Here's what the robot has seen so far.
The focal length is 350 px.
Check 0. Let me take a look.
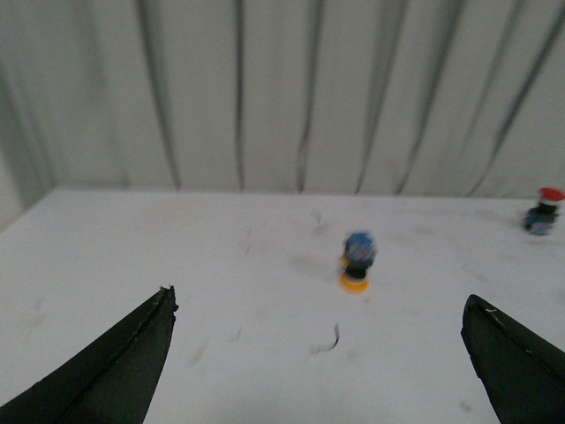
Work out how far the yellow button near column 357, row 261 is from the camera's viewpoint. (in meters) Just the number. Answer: 0.437
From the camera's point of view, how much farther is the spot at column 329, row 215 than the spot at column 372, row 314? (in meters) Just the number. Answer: 0.199
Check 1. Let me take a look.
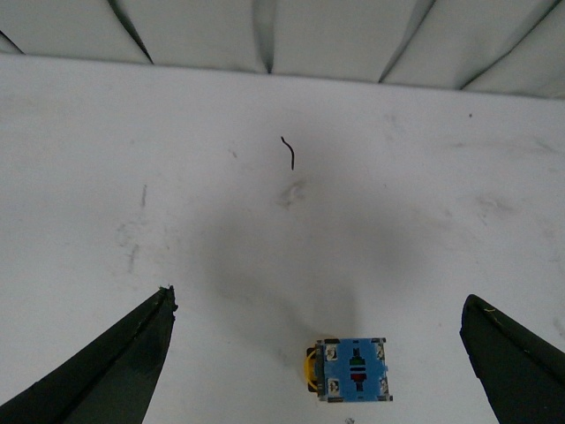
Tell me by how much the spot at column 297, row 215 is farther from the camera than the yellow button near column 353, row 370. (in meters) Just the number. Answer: 0.113
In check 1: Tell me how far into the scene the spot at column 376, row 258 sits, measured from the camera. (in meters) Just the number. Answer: 0.273
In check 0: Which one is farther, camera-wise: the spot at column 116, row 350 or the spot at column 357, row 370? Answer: spot at column 357, row 370
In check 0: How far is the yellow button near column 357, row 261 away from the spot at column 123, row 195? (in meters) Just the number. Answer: 0.470
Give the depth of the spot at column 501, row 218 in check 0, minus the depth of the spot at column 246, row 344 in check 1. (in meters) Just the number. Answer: 0.395
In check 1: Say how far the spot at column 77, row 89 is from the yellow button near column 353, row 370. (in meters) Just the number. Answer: 0.332
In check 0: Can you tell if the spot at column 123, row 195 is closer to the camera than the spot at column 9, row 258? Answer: No.
